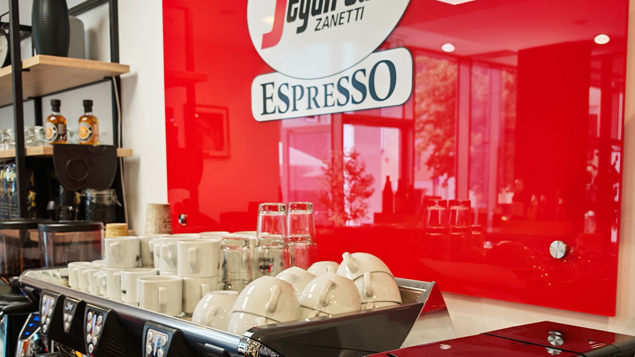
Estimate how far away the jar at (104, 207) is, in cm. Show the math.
Edge pixels: (104, 189), (104, 225)
True size ~ 13.4 cm
Size in the image = 225 - 189 = 36 px
Focal length ~ 680 px
Depth = focal length * true size / size in the image = 680 * 13.4 / 36 = 253.1 cm
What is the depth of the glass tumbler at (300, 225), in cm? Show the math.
Edge pixels: (300, 202), (300, 240)
True size ~ 8.2 cm
Size in the image = 240 - 202 = 38 px
Depth = focal length * true size / size in the image = 680 * 8.2 / 38 = 146.7 cm
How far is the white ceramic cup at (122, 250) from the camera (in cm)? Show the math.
Edge pixels: (105, 252), (140, 252)
True size ~ 8.7 cm
Size in the image = 140 - 105 = 35 px
Depth = focal length * true size / size in the image = 680 * 8.7 / 35 = 169.0 cm
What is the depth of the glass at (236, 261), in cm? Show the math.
Edge pixels: (236, 237), (238, 292)
True size ~ 10.9 cm
Size in the image = sqrt((238 - 236)**2 + (292 - 237)**2) = 55 px
Depth = focal length * true size / size in the image = 680 * 10.9 / 55 = 134.8 cm
